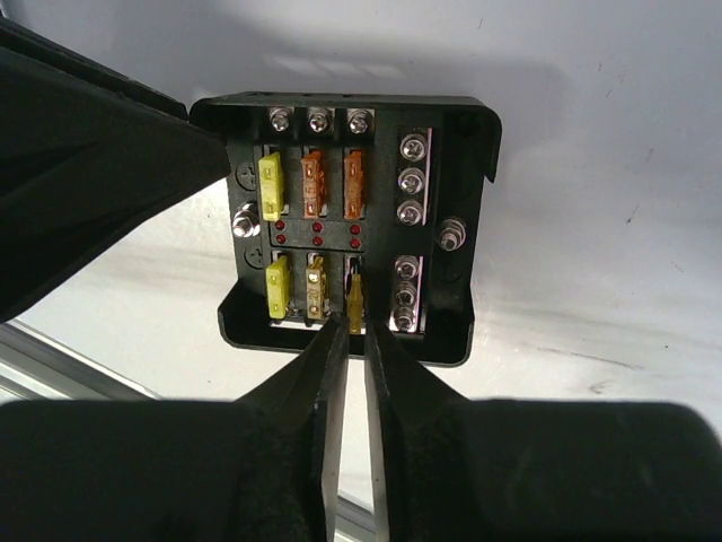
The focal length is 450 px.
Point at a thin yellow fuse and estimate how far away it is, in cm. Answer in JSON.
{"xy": [355, 303], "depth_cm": 14.6}
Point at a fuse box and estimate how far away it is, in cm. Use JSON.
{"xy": [340, 104], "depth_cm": 12.1}
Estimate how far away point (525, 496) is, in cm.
3.0
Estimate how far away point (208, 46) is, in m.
0.149
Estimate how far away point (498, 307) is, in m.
0.178
